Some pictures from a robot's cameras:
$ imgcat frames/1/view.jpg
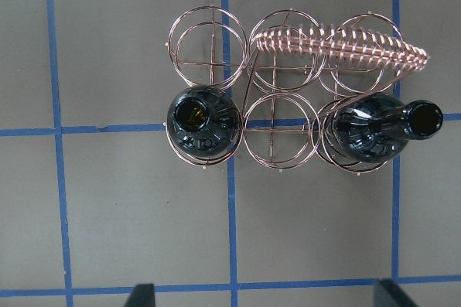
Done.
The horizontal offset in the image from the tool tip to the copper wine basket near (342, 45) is four centimetres right.
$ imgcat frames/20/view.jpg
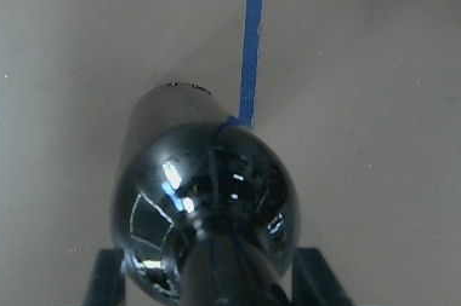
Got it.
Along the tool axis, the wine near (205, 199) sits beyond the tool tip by three centimetres.
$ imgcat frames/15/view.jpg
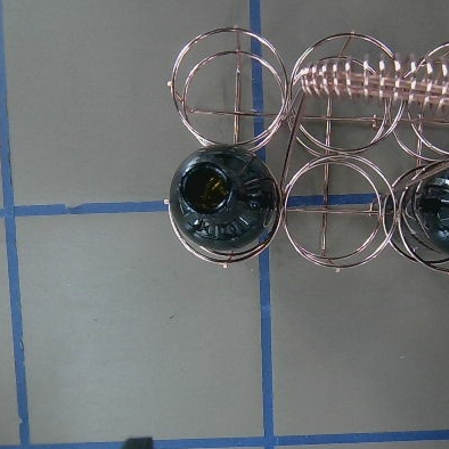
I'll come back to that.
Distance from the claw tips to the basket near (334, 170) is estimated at thirty-seven centimetres.
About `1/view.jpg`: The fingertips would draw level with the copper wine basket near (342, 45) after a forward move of three centimetres.
